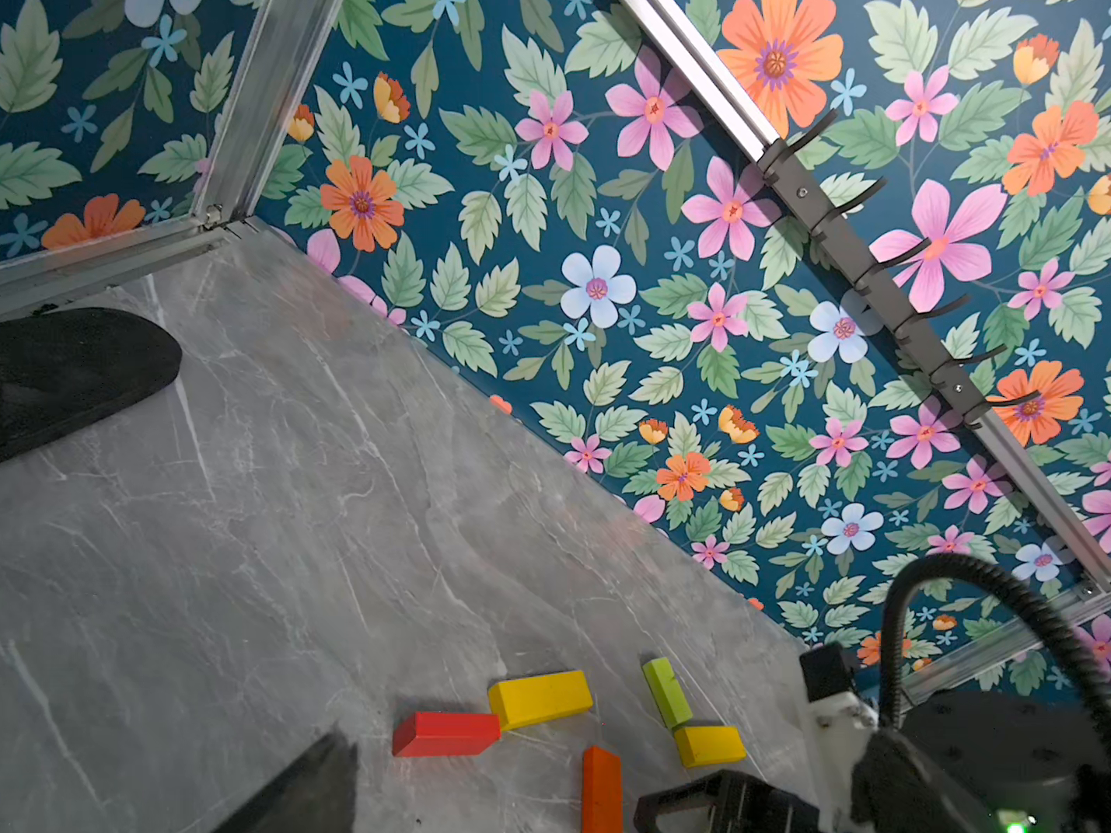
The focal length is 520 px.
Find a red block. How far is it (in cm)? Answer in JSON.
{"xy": [434, 733], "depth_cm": 32.2}
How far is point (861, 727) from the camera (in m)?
0.274
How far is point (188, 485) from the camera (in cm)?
33.2
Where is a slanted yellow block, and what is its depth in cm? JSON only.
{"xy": [709, 745], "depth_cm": 51.3}
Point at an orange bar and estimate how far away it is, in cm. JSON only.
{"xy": [600, 765], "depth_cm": 40.8}
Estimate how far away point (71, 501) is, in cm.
28.3
